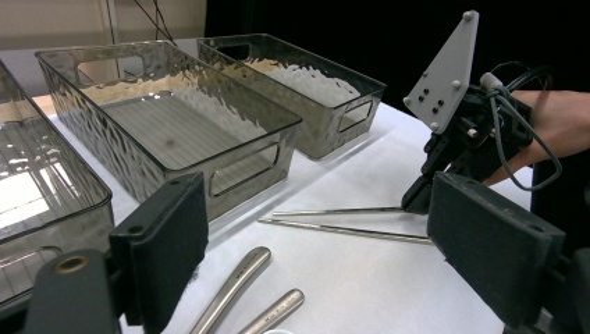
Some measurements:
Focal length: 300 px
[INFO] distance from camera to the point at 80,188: 23.4 centimetres
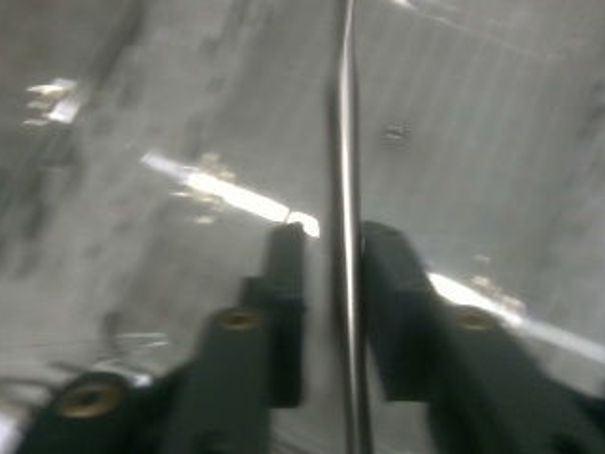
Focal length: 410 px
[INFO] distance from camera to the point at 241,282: 16.5 centimetres
